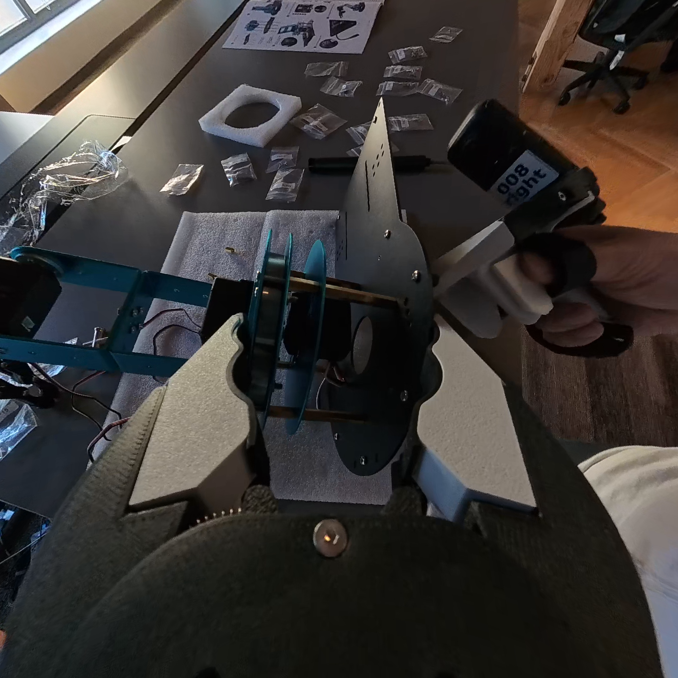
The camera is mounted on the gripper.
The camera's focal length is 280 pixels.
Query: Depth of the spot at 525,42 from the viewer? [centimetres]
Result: Roughly 256.7 centimetres.
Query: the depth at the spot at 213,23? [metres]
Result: 0.618 metres.
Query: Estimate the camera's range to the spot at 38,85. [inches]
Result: About 97.5 inches.
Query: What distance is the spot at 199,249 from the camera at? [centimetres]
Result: About 33.9 centimetres from the camera.
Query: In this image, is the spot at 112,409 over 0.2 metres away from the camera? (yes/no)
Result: yes
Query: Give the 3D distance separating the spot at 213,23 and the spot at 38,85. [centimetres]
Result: They're about 335.5 centimetres apart.
